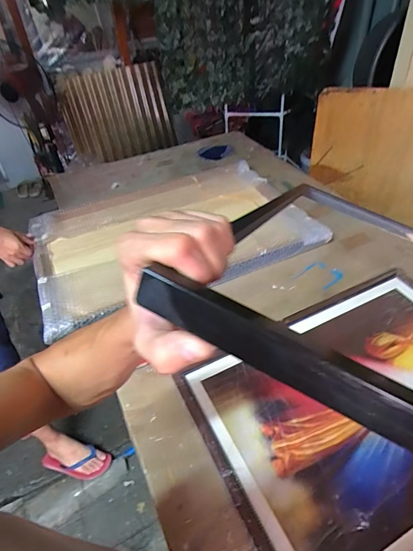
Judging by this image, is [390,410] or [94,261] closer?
[390,410]

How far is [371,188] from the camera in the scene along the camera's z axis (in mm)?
1590

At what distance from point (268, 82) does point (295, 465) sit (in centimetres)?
220.8

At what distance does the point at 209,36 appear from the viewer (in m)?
1.792

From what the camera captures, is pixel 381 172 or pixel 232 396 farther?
pixel 381 172

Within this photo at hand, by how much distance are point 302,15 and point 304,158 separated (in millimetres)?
856

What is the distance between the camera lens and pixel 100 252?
3.462ft

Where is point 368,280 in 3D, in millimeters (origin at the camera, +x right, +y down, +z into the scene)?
(424, 14, 931)

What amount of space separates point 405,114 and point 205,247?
5.150 feet

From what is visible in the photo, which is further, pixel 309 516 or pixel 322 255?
pixel 322 255

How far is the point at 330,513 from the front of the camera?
55.2 centimetres

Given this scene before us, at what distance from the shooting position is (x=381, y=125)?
1.471 metres

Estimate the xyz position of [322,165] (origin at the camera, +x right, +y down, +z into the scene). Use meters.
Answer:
(0.552, -0.522, 1.693)

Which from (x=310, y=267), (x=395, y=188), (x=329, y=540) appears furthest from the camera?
(x=395, y=188)

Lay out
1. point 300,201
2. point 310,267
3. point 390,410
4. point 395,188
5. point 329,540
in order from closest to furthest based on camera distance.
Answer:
point 390,410 → point 329,540 → point 310,267 → point 300,201 → point 395,188

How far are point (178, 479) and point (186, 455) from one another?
0.135ft

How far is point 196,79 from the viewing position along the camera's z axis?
1999 millimetres

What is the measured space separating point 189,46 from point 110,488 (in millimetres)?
2175

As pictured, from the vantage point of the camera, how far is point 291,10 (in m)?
1.893

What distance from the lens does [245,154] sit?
1591 millimetres

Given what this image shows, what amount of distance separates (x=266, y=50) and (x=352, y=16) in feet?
2.086

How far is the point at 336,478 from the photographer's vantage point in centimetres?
58.4

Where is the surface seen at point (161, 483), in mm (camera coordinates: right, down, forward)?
(-77, 356, 607)
